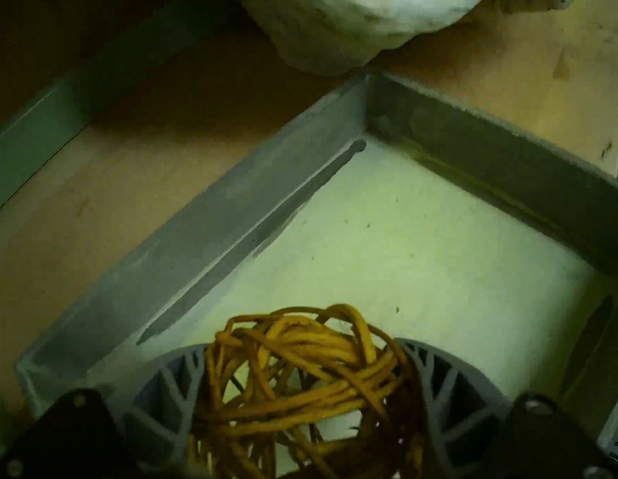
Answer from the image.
What's the camera depth reading for the surface at (527, 382)? ~15.0 centimeters
Estimate the true distance between the surface at (580, 387) and the grey square tray at (492, 174). ~12.7 centimeters
Compute the depth of the grey square tray at (492, 174) in camera coordinates. ~20.3 centimeters
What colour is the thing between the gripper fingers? It is orange-brown.
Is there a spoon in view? No, there is no spoon in view.
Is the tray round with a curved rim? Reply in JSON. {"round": false, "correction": "The tray has straight sides and corners."}
Please tell me the depth of the surface at (332, 353) as seen from the camera. ~10.4 centimeters
